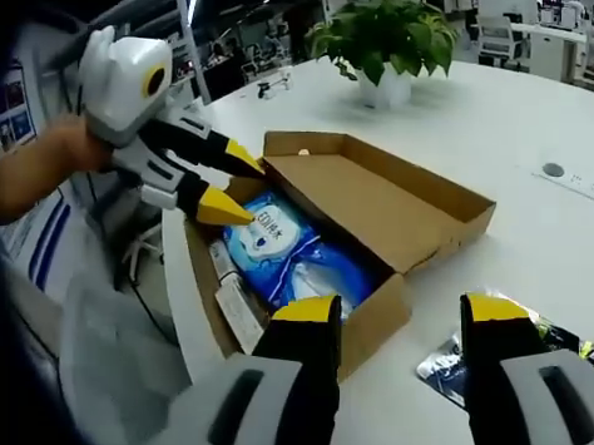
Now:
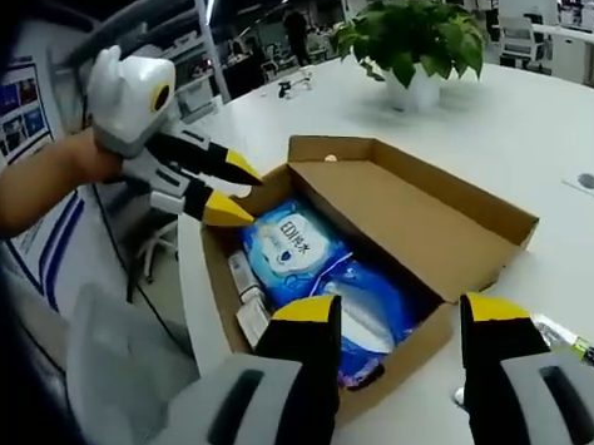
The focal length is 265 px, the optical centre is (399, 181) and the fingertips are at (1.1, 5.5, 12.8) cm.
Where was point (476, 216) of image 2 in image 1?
[436, 201]
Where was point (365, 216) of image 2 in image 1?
[334, 204]
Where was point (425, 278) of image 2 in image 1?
[383, 256]
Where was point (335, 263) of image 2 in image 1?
[303, 246]
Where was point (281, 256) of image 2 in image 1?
[256, 242]
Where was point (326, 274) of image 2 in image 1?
[295, 255]
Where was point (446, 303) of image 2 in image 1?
[397, 274]
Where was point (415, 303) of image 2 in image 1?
[373, 278]
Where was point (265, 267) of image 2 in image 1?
[242, 253]
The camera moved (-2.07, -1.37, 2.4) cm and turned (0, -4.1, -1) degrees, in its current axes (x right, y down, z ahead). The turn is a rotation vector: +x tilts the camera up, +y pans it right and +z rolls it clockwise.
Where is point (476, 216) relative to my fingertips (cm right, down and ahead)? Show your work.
Match in image 1: (436, 201)
Lens distortion: too large to triangulate
Depth by eye ≈ 31.3 cm
Right of the camera ≈ 9.5 cm
Down from the camera ≈ 4.3 cm
From the fingertips = (right, down, depth) - fingertips = (9.5, 4.3, 31.3) - (1.1, 5.5, 12.8) = (8.4, -1.2, 18.5) cm
Is that point where the fingertips would close? no
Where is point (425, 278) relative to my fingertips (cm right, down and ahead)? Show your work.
Match in image 1: (383, 256)
Lens distortion: too large to triangulate
Depth by eye ≈ 18.4 cm
Right of the camera ≈ 1.9 cm
Down from the camera ≈ 7.2 cm
From the fingertips = (right, down, depth) - fingertips = (1.9, 7.2, 18.4) - (1.1, 5.5, 12.8) = (0.8, 1.7, 5.6) cm
Is that point where the fingertips would close? no
